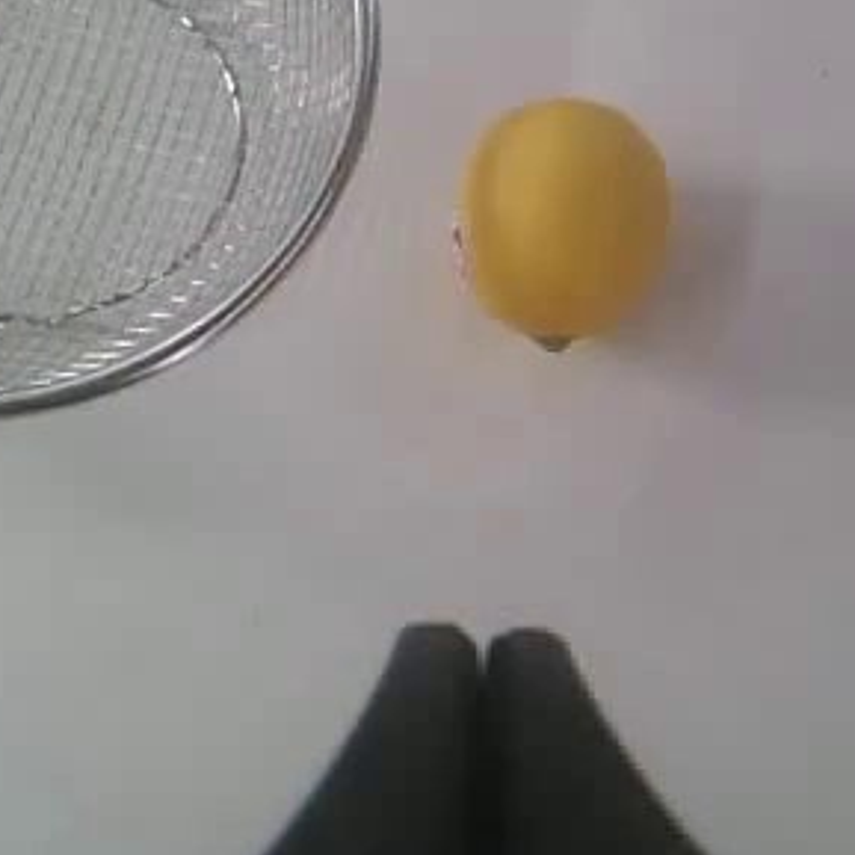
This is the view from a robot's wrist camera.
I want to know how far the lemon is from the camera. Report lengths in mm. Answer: 364mm
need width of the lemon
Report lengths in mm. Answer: 56mm
